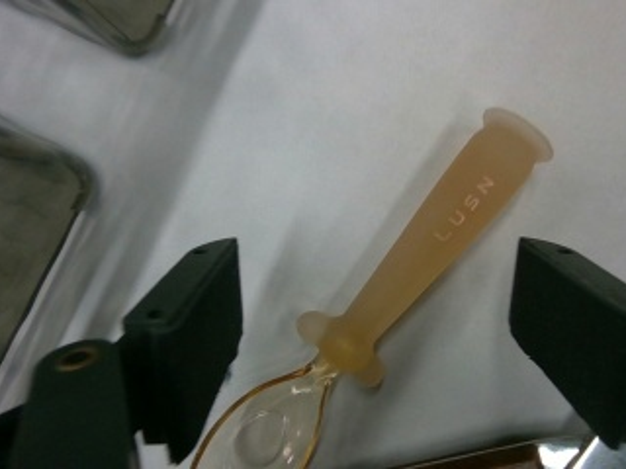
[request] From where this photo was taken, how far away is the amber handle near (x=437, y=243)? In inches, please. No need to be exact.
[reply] 4 in
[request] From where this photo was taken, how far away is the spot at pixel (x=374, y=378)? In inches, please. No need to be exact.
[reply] 5 in
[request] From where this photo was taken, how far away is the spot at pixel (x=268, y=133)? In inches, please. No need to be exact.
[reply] 5 in
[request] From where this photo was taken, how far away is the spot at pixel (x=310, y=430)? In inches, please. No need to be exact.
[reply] 5 in
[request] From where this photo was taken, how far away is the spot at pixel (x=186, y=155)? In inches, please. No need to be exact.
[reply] 5 in
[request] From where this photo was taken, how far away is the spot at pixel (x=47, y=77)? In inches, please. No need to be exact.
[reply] 5 in
